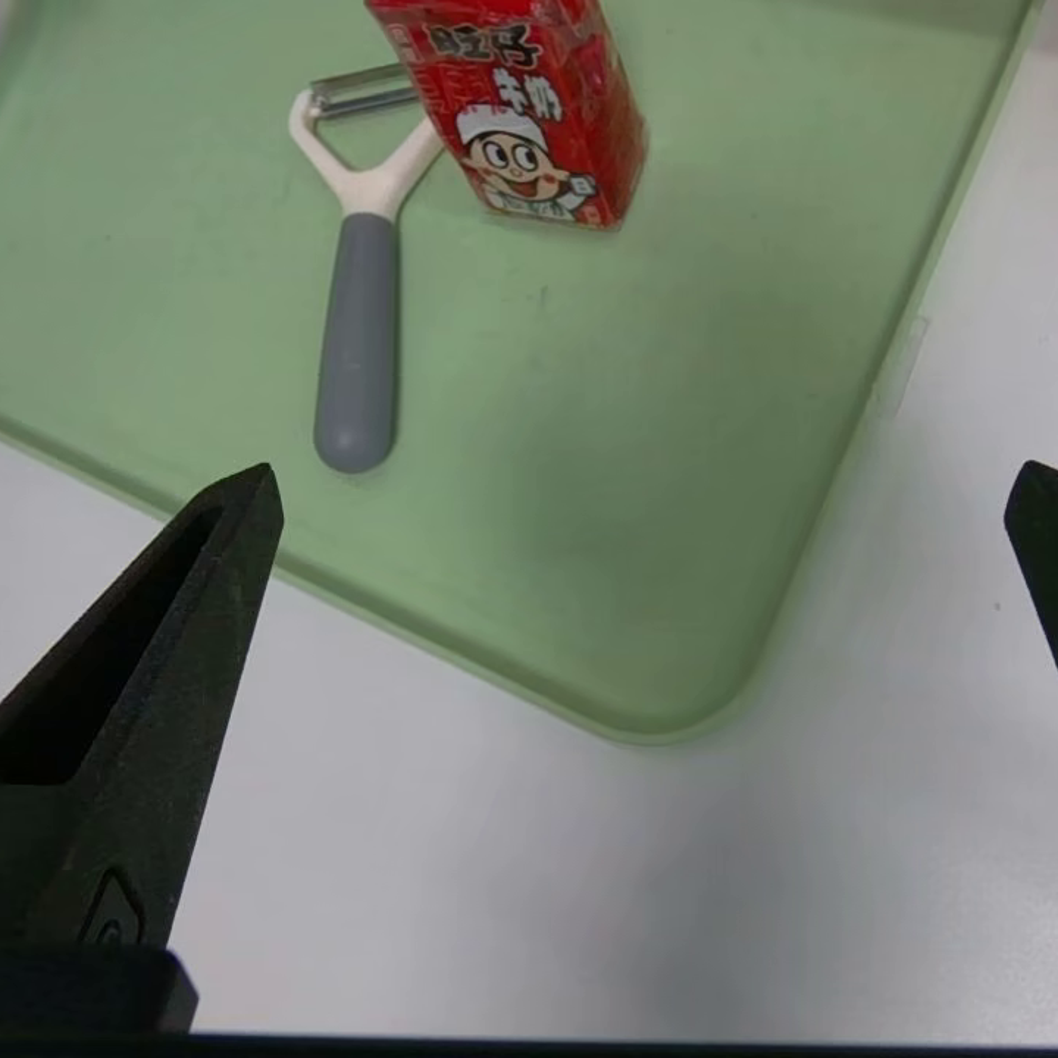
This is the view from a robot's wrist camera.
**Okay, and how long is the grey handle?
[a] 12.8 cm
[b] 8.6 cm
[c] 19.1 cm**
b

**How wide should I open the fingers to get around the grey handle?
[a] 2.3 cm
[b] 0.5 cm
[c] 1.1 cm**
a

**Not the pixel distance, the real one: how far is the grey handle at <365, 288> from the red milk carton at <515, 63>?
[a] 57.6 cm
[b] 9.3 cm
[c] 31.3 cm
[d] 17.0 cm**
b

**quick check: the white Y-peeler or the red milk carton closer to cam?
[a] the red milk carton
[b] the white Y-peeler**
a

